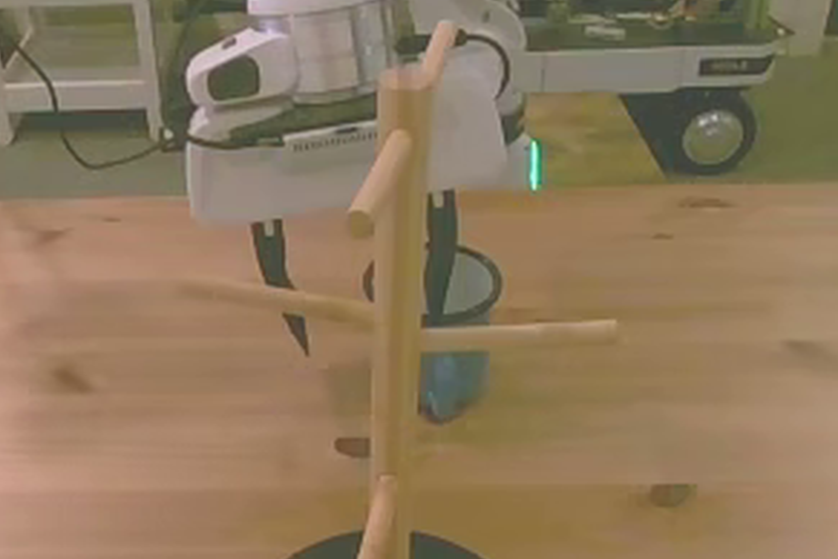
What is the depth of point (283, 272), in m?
0.730
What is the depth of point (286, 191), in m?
0.703
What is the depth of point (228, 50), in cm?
67.5
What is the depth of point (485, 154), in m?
0.703
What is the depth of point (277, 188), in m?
0.702
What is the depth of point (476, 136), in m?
0.699
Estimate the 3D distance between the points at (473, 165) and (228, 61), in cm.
16.5
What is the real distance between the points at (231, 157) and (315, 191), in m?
0.056
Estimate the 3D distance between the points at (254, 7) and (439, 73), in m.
0.117
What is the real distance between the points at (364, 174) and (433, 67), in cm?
7.7
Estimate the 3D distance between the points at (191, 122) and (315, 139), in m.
0.077
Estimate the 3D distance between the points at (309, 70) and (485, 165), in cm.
13.0
